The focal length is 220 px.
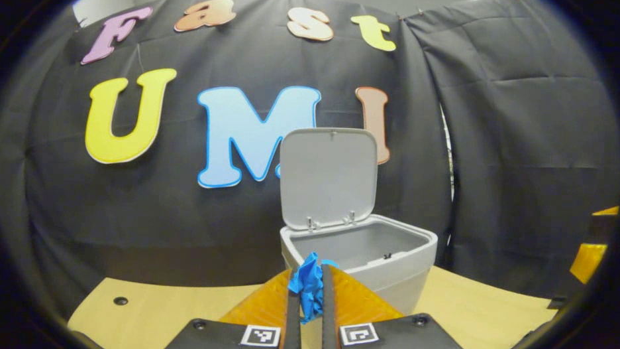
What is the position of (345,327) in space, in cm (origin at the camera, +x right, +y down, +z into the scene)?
(1.4, 6.7, 6.1)

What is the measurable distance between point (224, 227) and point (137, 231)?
31.5 centimetres

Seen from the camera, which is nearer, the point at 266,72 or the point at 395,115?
the point at 266,72

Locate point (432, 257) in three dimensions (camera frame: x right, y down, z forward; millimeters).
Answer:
(191, 144, 265)

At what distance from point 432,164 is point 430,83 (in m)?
0.531

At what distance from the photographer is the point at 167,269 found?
0.534m

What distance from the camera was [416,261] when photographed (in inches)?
9.74

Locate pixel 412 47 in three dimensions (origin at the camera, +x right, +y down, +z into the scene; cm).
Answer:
(63.7, -89.0, 97.4)

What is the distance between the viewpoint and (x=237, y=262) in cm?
62.8

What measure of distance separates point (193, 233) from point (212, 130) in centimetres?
37.3

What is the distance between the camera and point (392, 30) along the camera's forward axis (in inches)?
36.29

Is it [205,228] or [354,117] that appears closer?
[205,228]

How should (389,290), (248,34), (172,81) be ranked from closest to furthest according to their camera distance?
1. (389,290)
2. (172,81)
3. (248,34)

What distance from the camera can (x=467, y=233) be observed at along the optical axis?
2.562 ft

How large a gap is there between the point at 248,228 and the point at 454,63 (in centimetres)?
140.6

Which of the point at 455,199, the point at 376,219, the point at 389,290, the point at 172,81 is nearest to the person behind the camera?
the point at 389,290

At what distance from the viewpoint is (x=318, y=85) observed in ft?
2.423

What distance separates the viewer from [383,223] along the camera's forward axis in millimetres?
428

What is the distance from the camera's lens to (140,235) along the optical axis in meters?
0.501

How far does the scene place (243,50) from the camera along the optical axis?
24.54 inches

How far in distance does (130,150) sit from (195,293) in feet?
1.850

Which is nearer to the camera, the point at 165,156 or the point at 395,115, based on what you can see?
the point at 165,156

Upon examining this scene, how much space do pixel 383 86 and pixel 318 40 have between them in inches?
14.91
